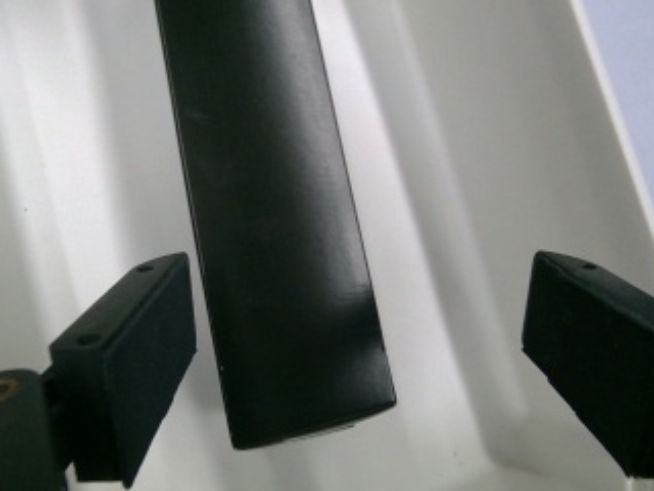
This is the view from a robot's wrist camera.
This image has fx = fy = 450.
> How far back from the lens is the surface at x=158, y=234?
approx. 17.2 cm
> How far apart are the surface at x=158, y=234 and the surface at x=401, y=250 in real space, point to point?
approx. 10.5 cm
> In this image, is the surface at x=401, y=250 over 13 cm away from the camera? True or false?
true
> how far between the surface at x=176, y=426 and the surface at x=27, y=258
approx. 8.1 cm
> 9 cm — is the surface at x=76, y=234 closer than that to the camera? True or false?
false
